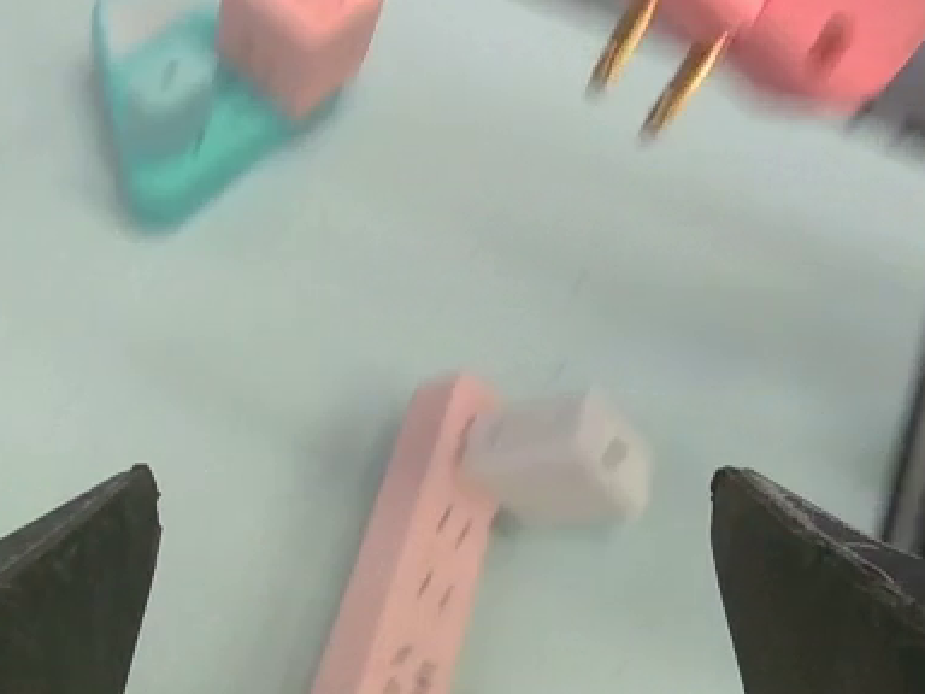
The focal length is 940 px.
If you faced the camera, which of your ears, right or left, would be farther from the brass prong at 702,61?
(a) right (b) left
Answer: (a) right
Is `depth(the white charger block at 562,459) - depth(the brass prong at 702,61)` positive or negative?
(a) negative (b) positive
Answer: (b) positive
